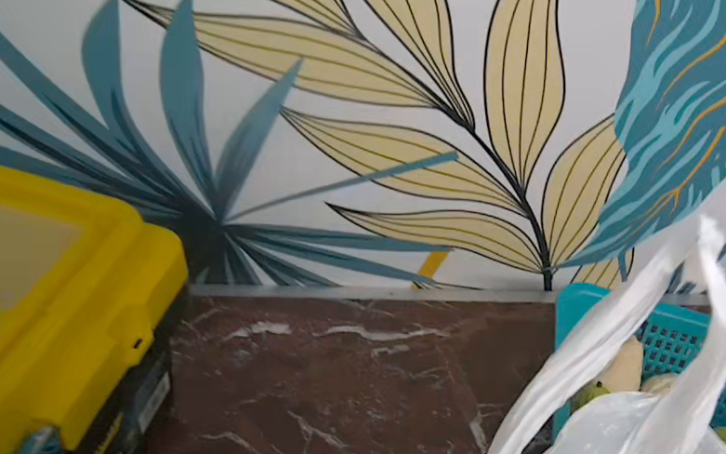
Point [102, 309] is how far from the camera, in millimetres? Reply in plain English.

From the lens, point [102, 309] is about 395 millimetres away.

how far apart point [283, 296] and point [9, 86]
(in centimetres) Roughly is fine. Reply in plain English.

distance from point [283, 296] to point [9, 86] is roughly 24 centimetres

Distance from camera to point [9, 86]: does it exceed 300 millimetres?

Yes

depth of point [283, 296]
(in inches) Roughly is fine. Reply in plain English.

The camera sees point [283, 296] at a depth of 25 inches.

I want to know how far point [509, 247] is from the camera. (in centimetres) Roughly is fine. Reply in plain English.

The estimated depth of point [509, 247] from the camera is 68 centimetres.

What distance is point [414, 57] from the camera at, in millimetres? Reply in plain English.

From the viewpoint of this photo, point [414, 57] is 553 millimetres away.

